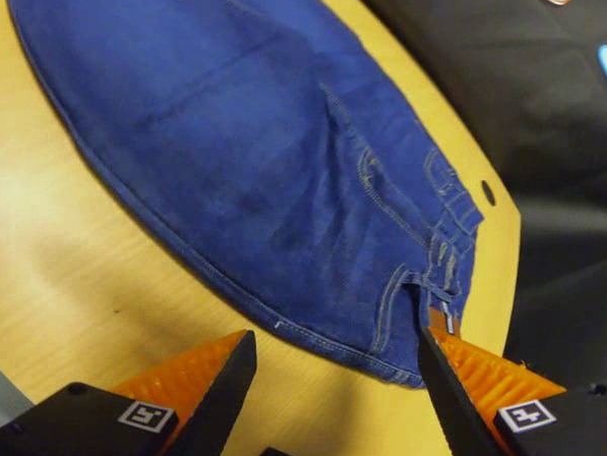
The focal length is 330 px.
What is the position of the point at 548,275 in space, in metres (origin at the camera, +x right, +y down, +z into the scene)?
(0.670, 0.172, 0.708)

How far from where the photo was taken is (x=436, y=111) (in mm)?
512

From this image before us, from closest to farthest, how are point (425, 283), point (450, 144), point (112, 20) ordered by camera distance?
point (112, 20) < point (425, 283) < point (450, 144)

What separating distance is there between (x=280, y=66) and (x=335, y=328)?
0.817ft

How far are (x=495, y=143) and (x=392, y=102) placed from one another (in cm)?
35.8

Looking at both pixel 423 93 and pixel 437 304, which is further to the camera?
pixel 423 93

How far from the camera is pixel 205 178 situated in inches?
7.31

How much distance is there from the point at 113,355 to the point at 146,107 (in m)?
0.160

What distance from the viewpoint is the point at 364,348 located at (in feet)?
0.674

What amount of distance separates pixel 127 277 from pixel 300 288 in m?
0.102

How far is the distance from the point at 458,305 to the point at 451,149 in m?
0.313

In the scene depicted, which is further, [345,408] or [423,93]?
[423,93]

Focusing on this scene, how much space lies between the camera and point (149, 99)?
17.5 cm

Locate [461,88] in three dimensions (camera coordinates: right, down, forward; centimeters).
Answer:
(31.4, -31.6, 54.0)

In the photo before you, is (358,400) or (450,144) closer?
(358,400)

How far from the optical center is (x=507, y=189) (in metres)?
0.658

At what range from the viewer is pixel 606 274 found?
54.2cm

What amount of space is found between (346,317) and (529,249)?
791 mm

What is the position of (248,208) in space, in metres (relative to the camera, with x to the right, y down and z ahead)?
(-0.034, -0.013, 0.198)

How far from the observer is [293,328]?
18.7 cm

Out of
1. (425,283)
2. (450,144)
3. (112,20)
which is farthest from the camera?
(450,144)

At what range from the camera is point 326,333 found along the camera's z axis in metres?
0.196

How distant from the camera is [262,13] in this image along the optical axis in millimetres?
281
